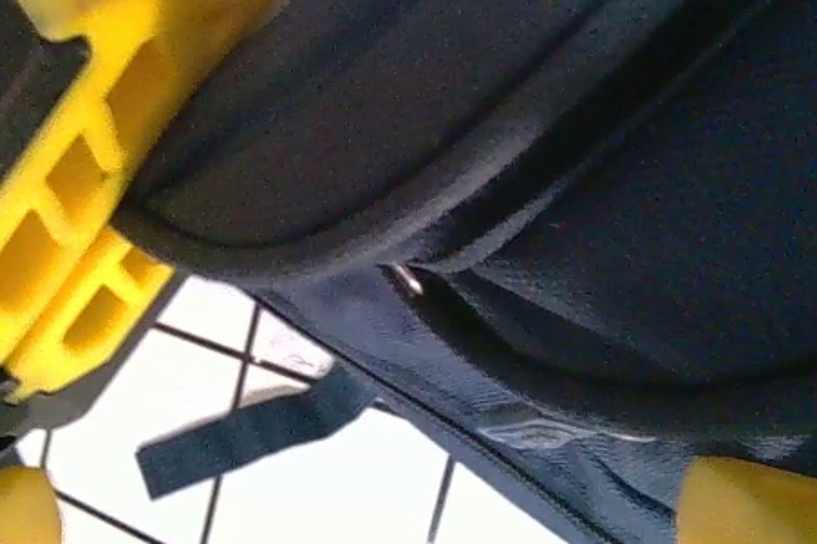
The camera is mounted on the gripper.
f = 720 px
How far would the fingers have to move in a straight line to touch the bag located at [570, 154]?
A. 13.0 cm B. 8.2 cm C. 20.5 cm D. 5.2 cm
D
